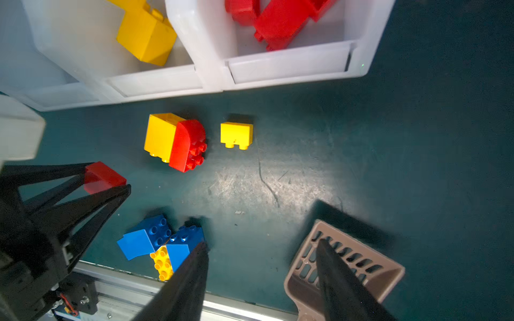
Q1. Which half of the picture (right or left) would you mask so that the yellow brick at pixel (161, 259) stays visible?
A1. right

Q2. Suppose a fan blew on the yellow brick at pixel (161, 259) from the side that faces the centre of the picture. Which way would it get pushed, right or left?
A2. left

Q3. Cropping slivers off the image's upper edge, which object is lost sooner, the yellow brick at pixel (161, 259) or the yellow lego at pixel (236, 133)?
A3. the yellow lego

